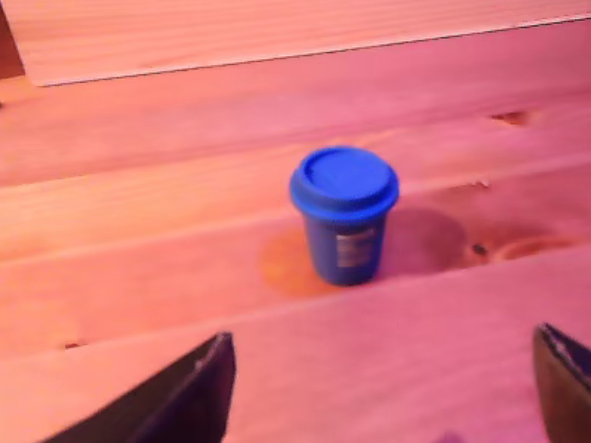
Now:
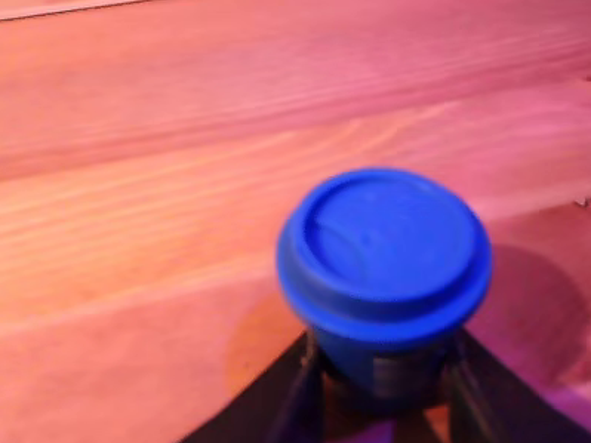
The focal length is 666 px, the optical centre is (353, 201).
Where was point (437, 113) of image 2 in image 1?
[390, 135]
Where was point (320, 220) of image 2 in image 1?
[313, 167]
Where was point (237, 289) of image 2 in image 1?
[263, 225]
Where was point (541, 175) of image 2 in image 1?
[450, 169]
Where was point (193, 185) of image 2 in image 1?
[235, 173]
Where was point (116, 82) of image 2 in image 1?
[184, 115]
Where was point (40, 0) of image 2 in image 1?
[133, 66]
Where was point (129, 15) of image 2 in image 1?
[190, 76]
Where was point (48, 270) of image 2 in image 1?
[151, 214]
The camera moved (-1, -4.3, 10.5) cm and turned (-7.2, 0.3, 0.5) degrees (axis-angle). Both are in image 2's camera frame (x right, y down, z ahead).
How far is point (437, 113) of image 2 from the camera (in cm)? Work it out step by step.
Same point in image 1: (390, 135)
Lens distortion: small
With the camera's turn undone = (390, 135) rotated by (7.2, -0.3, -0.5) degrees = (386, 49)
Shift in y = 49 - 113 = -64 px
Pixels from centre = 49 - 201 = -152 px
Depth = (focal length * move down - pixels from centre * move ahead) / shift = (666 * (-4.3) - (-152) * 10.5) / (-64) = (-2863.8 - (-1596)) / (-64) = -1267.8 / (-64) = 19.8 cm
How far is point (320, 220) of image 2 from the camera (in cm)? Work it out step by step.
Same point in image 1: (313, 167)
Lens distortion: small
With the camera's turn undone = (313, 167) rotated by (7.2, -0.3, -0.5) degrees = (308, 82)
Shift in y = 82 - 220 = -138 px
Pixels from centre = 82 - 201 = -119 px
Depth = (focal length * move down - pixels from centre * move ahead) / shift = (666 * (-4.3) - (-119) * 10.5) / (-138) = (-2863.8 - (-1249.5)) / (-138) = -1614.3 / (-138) = 11.7 cm
